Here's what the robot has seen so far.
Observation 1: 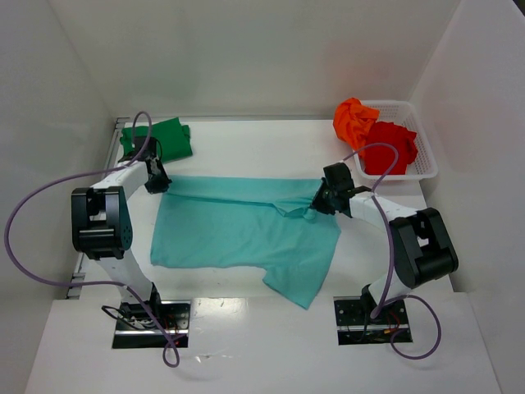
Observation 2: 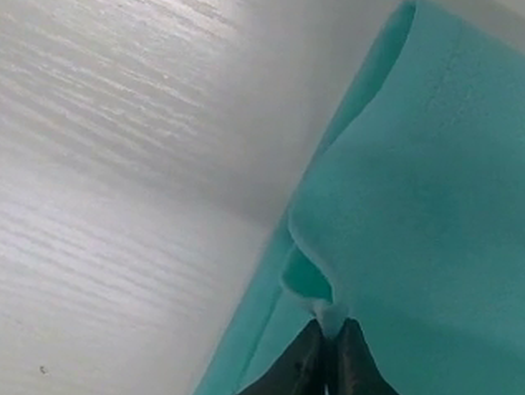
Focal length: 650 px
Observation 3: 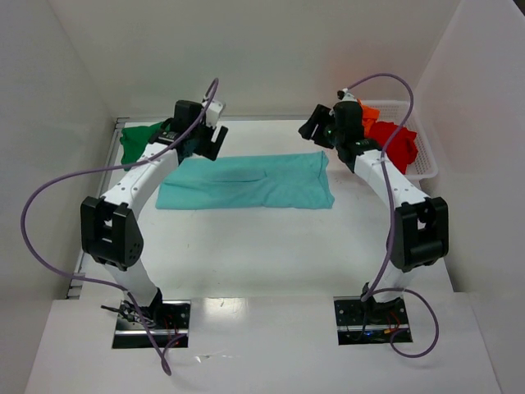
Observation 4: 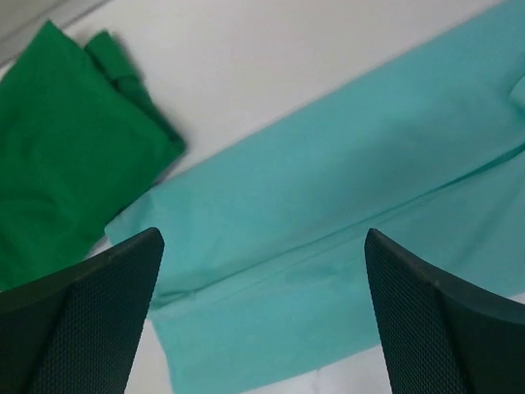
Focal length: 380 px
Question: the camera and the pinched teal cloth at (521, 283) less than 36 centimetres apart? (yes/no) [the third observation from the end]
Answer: yes

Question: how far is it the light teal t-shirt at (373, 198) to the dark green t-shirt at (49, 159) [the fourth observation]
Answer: approx 30.1 centimetres

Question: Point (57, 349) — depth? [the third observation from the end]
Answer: I'd estimate 18.4 centimetres.

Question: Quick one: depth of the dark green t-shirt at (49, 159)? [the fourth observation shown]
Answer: It's 36.5 centimetres away.

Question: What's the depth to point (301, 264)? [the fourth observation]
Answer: That's 33.4 centimetres.

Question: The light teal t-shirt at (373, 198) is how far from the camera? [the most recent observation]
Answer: Depth: 31.7 centimetres.

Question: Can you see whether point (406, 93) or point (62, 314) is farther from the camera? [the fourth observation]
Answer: Farther: point (406, 93)

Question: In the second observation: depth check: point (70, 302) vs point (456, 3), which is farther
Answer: Point (70, 302) lies farther out.

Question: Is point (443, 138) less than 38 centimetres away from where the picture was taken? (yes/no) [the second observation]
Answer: yes

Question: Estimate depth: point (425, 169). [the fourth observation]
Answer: Around 30.5 centimetres.

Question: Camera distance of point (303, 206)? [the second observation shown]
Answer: Roughly 16.9 centimetres.

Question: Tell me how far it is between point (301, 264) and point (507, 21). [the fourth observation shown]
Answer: roughly 25.8 centimetres

